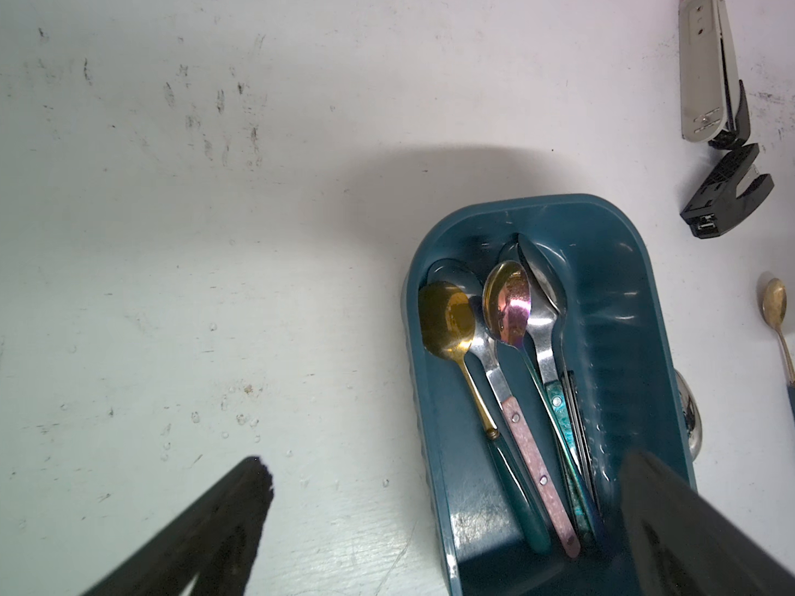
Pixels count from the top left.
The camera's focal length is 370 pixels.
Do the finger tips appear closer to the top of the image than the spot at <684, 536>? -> yes
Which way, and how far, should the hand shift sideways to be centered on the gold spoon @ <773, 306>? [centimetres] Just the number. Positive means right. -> 32.8
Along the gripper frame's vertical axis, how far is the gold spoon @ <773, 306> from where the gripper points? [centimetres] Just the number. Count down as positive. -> 11.5
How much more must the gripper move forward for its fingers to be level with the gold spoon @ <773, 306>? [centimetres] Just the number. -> 25.1
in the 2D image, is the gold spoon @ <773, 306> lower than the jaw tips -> no
